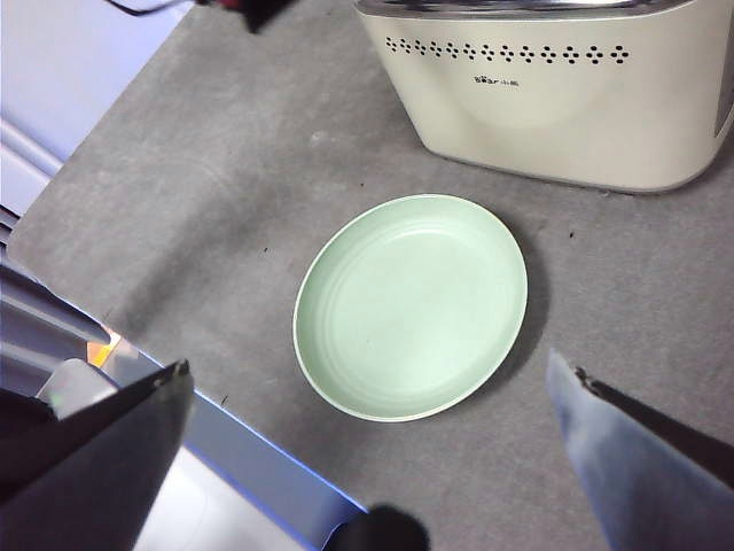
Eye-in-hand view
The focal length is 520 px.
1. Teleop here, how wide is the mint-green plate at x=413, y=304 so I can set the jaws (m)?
0.196
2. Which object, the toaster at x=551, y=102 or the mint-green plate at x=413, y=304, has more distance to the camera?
mint-green plate
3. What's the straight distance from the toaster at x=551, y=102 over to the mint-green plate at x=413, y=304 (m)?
0.184
